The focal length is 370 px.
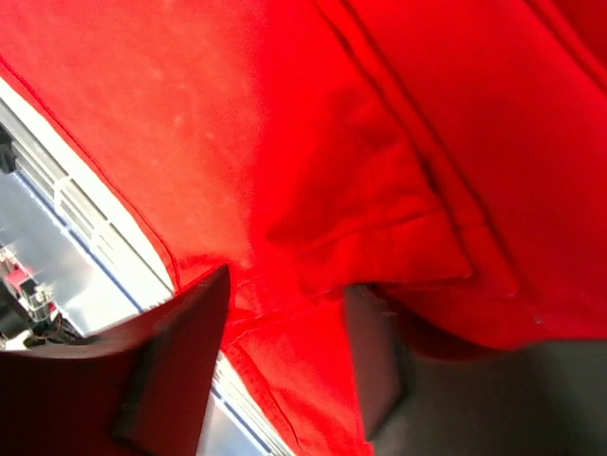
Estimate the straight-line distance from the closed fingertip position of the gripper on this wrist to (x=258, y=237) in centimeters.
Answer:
1.9

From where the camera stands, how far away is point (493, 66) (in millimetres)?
78

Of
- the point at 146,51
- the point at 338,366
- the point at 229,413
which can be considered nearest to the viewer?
the point at 146,51

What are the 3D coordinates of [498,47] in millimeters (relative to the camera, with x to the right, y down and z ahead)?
(40, -38, 76)

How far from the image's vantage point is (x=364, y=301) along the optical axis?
0.112 metres

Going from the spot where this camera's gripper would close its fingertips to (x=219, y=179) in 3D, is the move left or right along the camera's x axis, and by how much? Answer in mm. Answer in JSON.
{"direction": "left", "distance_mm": 27}

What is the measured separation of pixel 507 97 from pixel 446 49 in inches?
0.67

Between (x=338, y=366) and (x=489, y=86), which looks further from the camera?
(x=338, y=366)

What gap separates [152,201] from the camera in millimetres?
193

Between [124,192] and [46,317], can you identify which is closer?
[124,192]

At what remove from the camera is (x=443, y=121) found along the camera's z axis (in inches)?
3.50

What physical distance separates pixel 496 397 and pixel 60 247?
0.509 metres

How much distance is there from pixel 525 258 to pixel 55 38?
20.3cm

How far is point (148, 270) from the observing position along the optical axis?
0.304m

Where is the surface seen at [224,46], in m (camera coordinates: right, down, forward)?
(-0.025, -0.058, 0.114)

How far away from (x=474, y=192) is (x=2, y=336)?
43.54 inches

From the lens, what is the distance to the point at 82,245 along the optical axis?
38.6cm

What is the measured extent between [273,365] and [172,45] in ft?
0.532

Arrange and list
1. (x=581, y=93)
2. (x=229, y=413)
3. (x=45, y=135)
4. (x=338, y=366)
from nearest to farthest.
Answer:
1. (x=581, y=93)
2. (x=338, y=366)
3. (x=45, y=135)
4. (x=229, y=413)

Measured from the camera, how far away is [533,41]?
0.072 metres

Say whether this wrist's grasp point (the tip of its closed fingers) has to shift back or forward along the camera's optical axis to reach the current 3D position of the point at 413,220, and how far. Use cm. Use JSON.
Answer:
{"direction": "back", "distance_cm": 4.2}

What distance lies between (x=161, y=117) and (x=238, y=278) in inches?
3.09

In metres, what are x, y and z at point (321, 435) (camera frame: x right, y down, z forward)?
(0.011, 0.124, 0.228)

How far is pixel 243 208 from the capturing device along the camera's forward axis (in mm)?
149

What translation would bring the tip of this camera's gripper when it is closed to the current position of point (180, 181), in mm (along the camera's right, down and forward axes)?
(-49, -40, 17)

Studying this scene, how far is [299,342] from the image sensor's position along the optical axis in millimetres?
175

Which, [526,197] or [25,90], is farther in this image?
[25,90]
